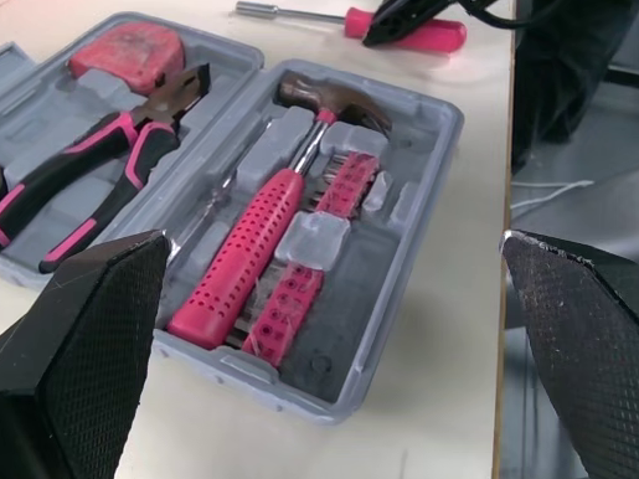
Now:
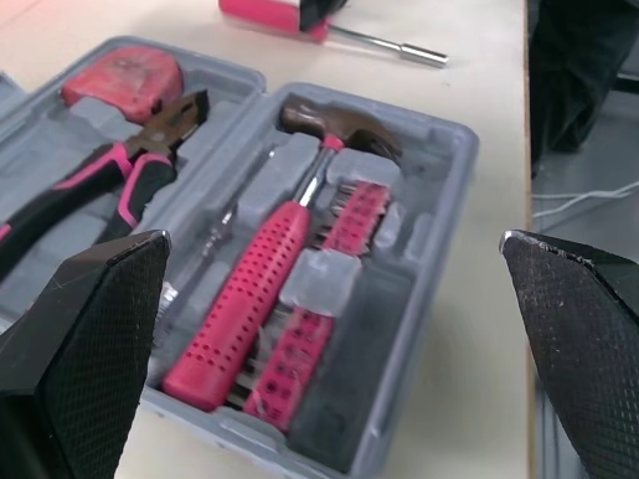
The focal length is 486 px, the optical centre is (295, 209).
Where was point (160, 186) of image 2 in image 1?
[164, 153]
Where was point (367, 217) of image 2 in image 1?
[357, 184]
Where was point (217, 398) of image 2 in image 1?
[217, 339]
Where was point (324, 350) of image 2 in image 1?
[314, 300]
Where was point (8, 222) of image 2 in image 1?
[21, 183]
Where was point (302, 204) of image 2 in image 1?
[296, 171]
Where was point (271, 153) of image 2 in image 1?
[268, 124]
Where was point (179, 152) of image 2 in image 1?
[182, 121]
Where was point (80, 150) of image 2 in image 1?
[87, 119]
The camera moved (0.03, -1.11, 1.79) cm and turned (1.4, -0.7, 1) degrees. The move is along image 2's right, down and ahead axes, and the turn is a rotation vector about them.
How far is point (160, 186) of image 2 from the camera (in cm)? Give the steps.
Same point in image 1: (164, 153)
Lens distortion: small
With the camera's turn undone = (164, 153) rotated by (-1.4, 0.7, -1) degrees = (170, 167)
Shift in y = 167 − 186 = -19 px
Pixels from centre = 167 − 209 = -42 px
Depth = (focal length × move down − pixels from centre × move ahead) ÷ shift = (486 × (-1.11) − (-42) × 1.79) ÷ (-19) = (-539.46 − (-75.18)) ÷ (-19) = -464.28 ÷ (-19) = 24.4 cm
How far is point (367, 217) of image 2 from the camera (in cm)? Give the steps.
Same point in image 1: (357, 184)
Lens distortion: small
With the camera's turn undone = (357, 184) rotated by (-1.4, 0.7, -1) degrees = (363, 195)
Shift in y = 195 − 217 = -22 px
Pixels from centre = 195 − 209 = -14 px
Depth = (focal length × move down − pixels from centre × move ahead) ÷ shift = (486 × (-1.11) − (-14) × 1.79) ÷ (-22) = (-539.46 − (-25.06)) ÷ (-22) = -514.4 ÷ (-22) = 23.4 cm
